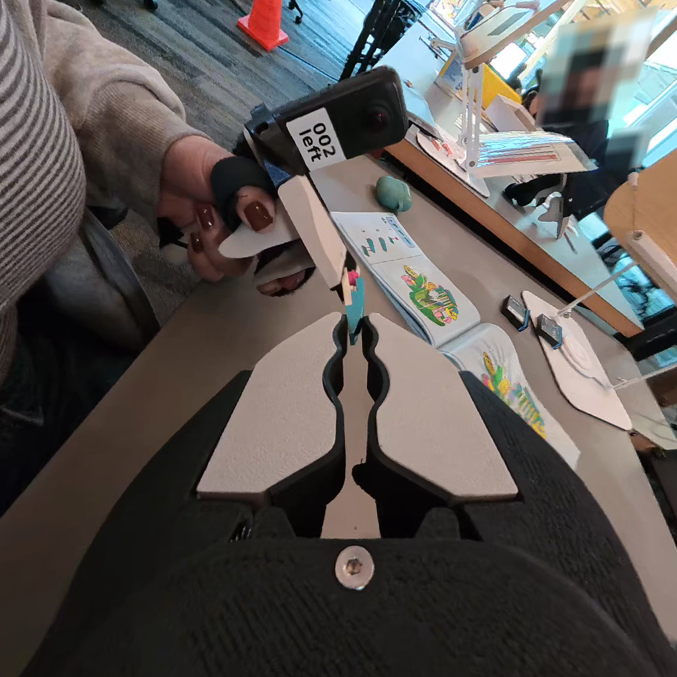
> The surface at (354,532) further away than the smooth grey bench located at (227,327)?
No.
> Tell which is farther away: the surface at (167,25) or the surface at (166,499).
Of the surface at (167,25) and the surface at (166,499), the more distant from the viewpoint is the surface at (167,25).
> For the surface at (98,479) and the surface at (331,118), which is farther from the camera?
Checking the surface at (98,479) against the surface at (331,118), the farther from the camera turns out to be the surface at (331,118).
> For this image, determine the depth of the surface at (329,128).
The surface at (329,128) sits 228mm from the camera.
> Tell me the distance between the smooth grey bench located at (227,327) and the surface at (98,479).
The real-world distance between the smooth grey bench located at (227,327) and the surface at (98,479) is approximately 111mm.
